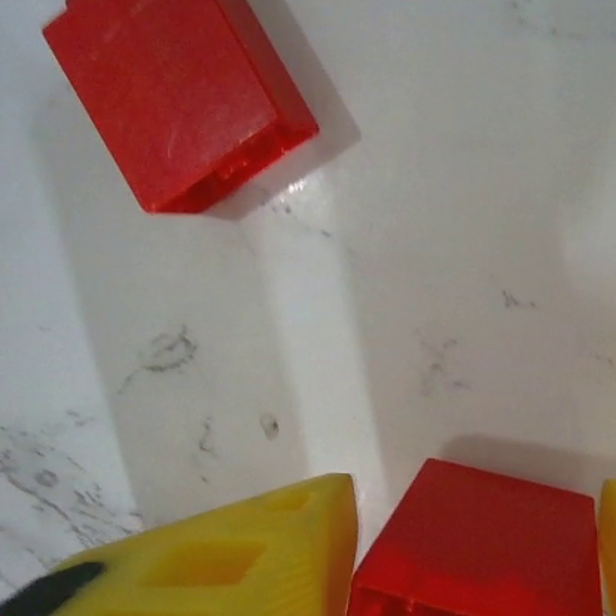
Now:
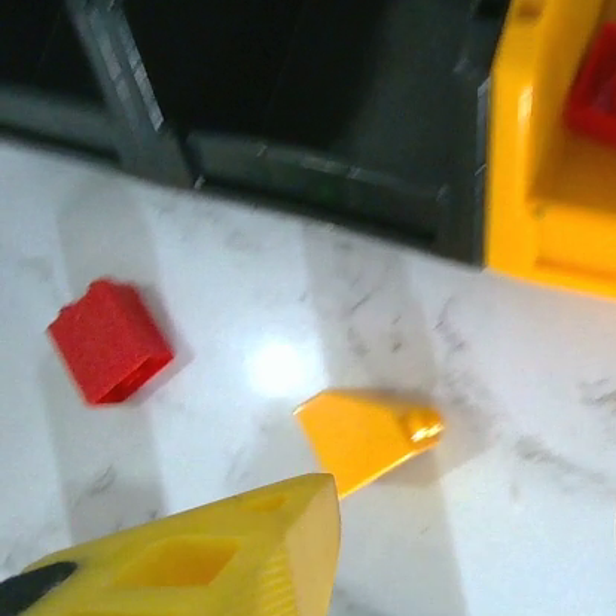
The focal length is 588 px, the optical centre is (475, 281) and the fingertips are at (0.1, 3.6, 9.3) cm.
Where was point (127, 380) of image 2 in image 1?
[219, 171]
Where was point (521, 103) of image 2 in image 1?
out of view
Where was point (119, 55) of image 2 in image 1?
out of view
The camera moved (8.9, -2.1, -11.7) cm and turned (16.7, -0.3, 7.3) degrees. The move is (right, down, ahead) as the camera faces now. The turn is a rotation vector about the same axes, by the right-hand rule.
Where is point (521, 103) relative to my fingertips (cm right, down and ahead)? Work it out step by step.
In image 1: out of view, so can't triangulate
Depth ≈ 14.0 cm
Right of the camera = (x - centre x) · depth / focal length = (521 - 475) · 14.0 / 588 = 1.1 cm
Down from the camera = (y - centre y) · depth / focal length = (103 - 281) · 14.0 / 588 = -4.2 cm
Offset = (right, down, depth) - fingertips = (1.1, -4.2, 14.0) - (0.1, 3.6, 9.3) = (1.0, -7.8, 4.7) cm
Between the fingers? no
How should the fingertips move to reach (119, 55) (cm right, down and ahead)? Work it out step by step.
In image 1: out of view, so can't triangulate
Depth ≈ 17.3 cm
Right of the camera = (x - centre x) · depth / focal length = (119 - 475) · 17.3 / 588 = -10.5 cm
Down from the camera = (y - centre y) · depth / focal length = (55 - 281) · 17.3 / 588 = -6.6 cm
Offset = (right, down, depth) - fingertips = (-10.5, -6.6, 17.3) - (0.1, 3.6, 9.3) = (-10.6, -10.2, 8.0) cm
Between the fingers? no
